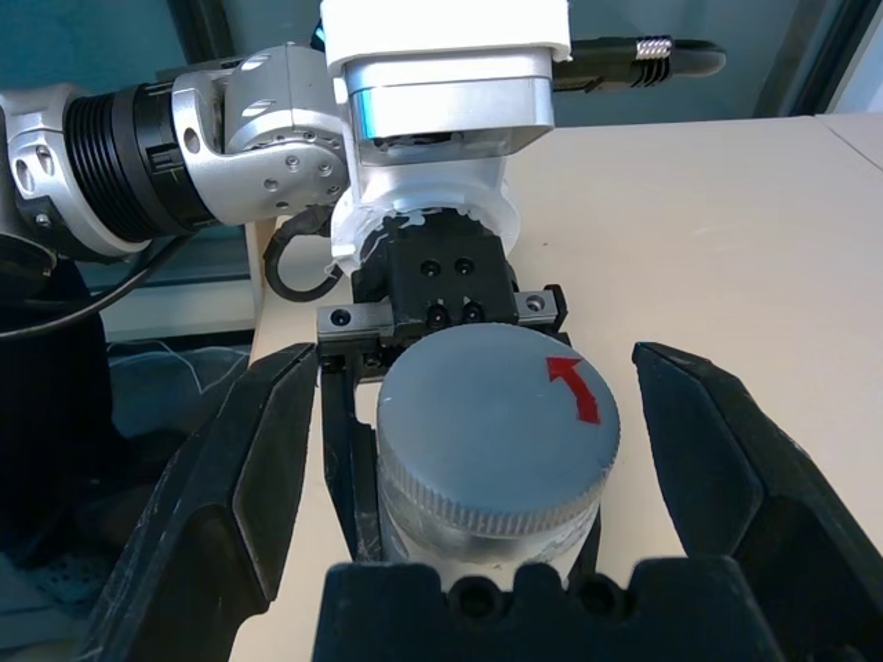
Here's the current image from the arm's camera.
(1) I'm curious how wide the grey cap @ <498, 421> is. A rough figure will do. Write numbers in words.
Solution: five centimetres
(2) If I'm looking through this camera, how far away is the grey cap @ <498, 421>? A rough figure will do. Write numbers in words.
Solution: eleven centimetres
